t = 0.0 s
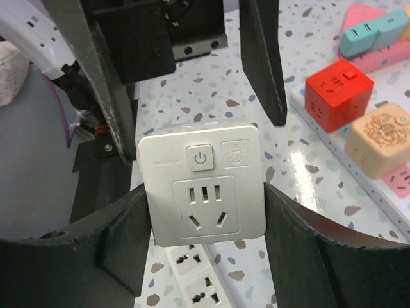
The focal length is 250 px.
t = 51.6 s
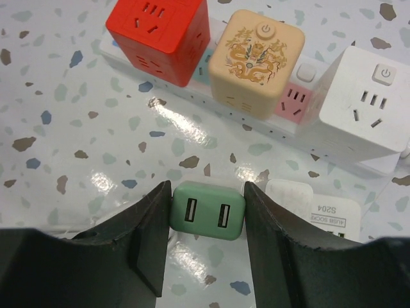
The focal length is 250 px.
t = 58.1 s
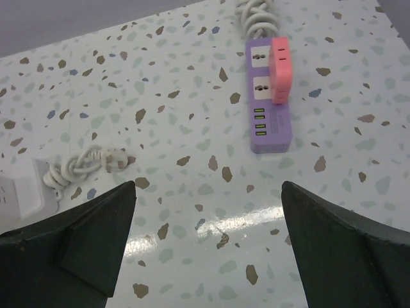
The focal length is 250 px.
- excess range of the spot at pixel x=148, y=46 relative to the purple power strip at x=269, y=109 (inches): 4.1
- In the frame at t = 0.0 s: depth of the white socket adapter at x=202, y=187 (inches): 4.9
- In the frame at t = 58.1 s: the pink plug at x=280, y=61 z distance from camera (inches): 10.4
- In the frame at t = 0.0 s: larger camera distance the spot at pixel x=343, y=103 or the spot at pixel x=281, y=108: spot at pixel x=343, y=103
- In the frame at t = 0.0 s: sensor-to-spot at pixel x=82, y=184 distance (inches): 18.1
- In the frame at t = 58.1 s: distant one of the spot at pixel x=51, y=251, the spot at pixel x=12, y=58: spot at pixel x=12, y=58
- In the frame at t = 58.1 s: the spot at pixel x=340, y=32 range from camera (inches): 14.8
